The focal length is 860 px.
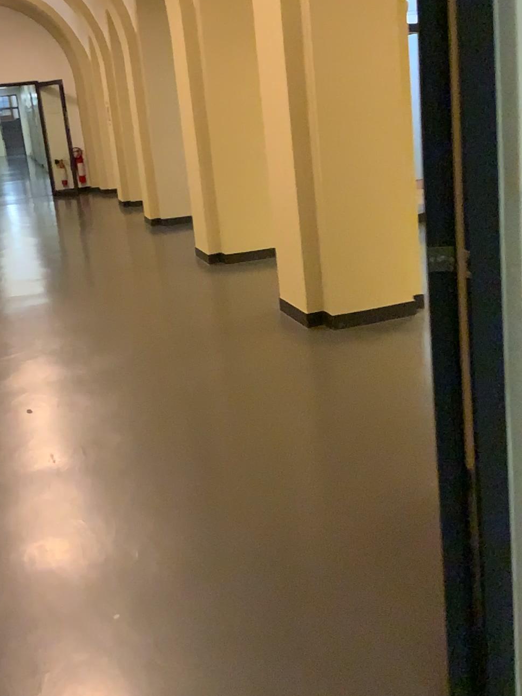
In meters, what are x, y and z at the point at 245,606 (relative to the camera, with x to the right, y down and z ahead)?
(-0.04, 0.75, 2.56)

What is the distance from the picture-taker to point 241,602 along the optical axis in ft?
8.45

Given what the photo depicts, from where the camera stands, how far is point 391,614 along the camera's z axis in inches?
96.2

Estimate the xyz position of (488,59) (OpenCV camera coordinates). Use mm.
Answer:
(394, -498, 1469)

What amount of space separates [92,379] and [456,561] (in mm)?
3237

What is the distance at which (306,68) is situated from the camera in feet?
15.9

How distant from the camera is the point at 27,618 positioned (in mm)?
2584

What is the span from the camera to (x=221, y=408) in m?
4.19

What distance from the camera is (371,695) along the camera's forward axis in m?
2.14

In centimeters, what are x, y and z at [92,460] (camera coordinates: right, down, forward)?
(-72, 48, 369)

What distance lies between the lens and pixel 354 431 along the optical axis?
373 centimetres

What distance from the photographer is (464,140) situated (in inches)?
61.3

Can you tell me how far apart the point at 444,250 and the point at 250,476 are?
190cm

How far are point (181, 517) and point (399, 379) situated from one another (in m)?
1.61

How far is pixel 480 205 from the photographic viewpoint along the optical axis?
1574 millimetres
